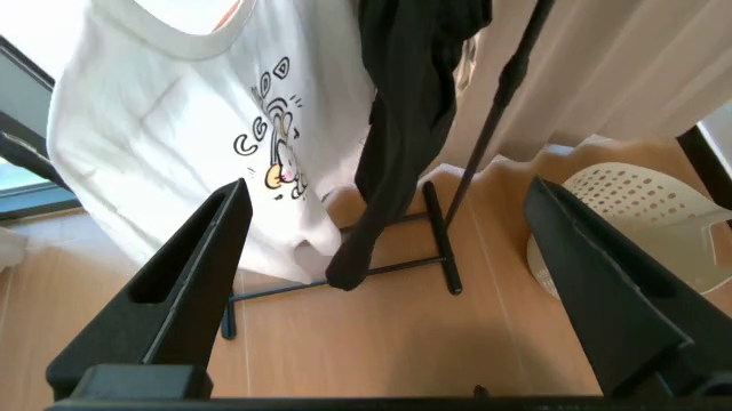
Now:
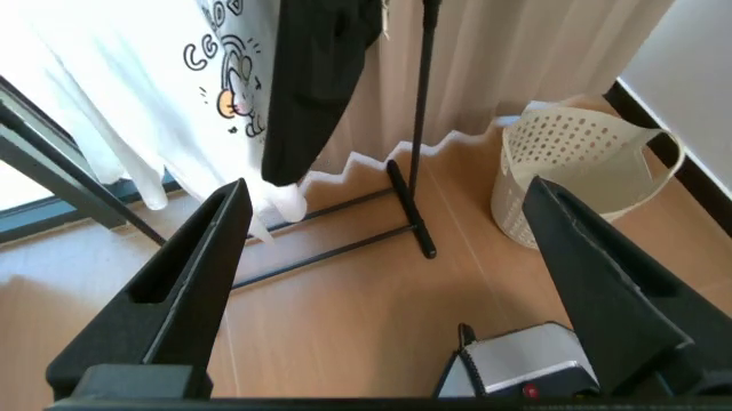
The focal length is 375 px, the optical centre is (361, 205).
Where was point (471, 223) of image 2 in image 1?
[504, 263]
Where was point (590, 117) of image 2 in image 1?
[658, 179]
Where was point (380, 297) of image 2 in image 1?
[398, 328]
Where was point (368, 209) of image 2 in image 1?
[399, 232]
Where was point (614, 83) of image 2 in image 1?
[692, 128]
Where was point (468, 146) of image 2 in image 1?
[512, 173]
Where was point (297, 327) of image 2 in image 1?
[312, 345]
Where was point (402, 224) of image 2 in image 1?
[431, 254]
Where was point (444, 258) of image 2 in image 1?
[469, 297]
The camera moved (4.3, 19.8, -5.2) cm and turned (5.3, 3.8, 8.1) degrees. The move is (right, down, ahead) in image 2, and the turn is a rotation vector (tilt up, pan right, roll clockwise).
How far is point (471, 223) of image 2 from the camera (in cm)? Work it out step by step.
In image 1: (504, 263)
Lens distortion: small
Corrected for the turn = (504, 263) rotated by (-5.3, -3.8, -8.1) degrees = (487, 278)
Disparity in y = 278 - 223 = 55 px
Pixels from centre = 278 - 205 = 73 px
Depth = (focal length * move down - pixels from centre * move ahead) / disparity = (375 * 19.8 - 73 * (-5.2)) / 55 = (7425 - (-379.6)) / 55 = 7804.6 / 55 = 141.9 cm
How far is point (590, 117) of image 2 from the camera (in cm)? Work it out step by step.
In image 1: (658, 179)
Lens distortion: small
Corrected for the turn = (658, 179) rotated by (-5.3, -3.8, -8.1) degrees = (614, 176)
Disparity in y = 176 - 117 = 59 px
Pixels from centre = 176 - 205 = -29 px
Depth = (focal length * move down - pixels from centre * move ahead) / disparity = (375 * 19.8 - (-29) * (-5.2)) / 59 = (7425 - 150.8) / 59 = 7274.2 / 59 = 123.3 cm
